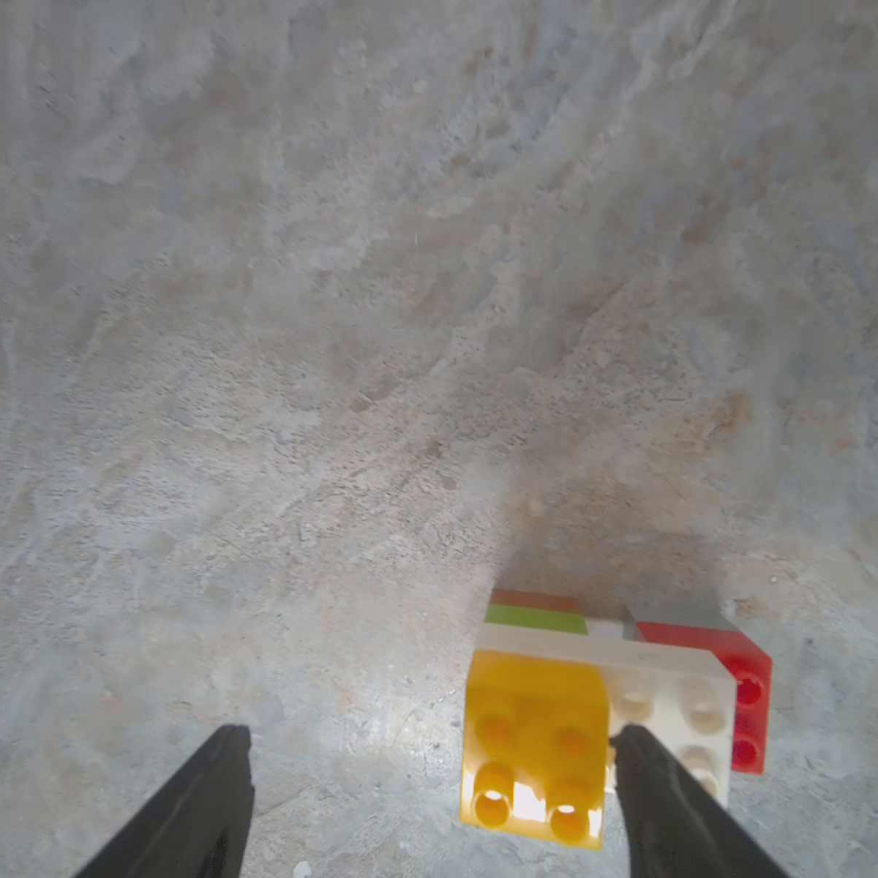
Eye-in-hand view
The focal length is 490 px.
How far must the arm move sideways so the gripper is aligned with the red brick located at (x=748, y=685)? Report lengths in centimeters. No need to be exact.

For the fingers to line up with the red brick located at (x=748, y=685), the hand should shift 9 cm to the right.

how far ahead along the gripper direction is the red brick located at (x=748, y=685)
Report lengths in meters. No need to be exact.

Depth-wise, along the approach, the red brick located at (x=748, y=685) lies in front of the fingers by 0.04 m.

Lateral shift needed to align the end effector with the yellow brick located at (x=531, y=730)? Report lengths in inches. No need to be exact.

With respect to the gripper tips, the lateral displacement of the yellow brick located at (x=531, y=730) is 1 in to the right.

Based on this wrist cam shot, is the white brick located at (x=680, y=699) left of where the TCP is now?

nope

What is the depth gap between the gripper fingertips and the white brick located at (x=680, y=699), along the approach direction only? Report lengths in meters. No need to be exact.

The approach depth from the fingertips to the white brick located at (x=680, y=699) is about 0.02 m.

